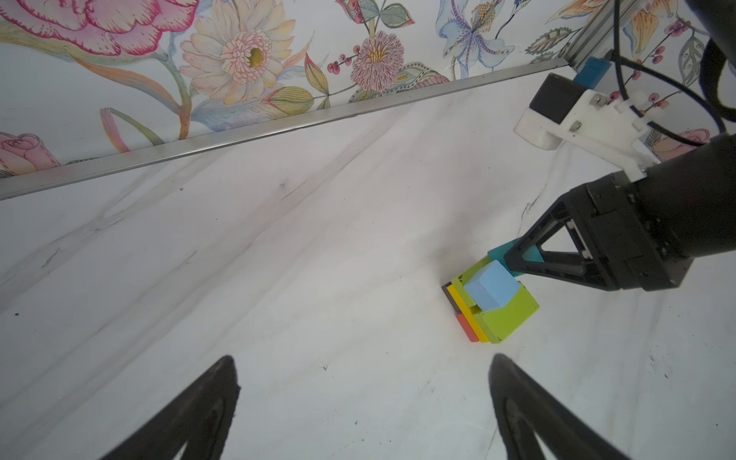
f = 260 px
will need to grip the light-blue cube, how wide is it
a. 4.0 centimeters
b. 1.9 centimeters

a

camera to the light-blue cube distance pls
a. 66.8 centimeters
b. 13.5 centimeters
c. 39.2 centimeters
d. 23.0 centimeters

d

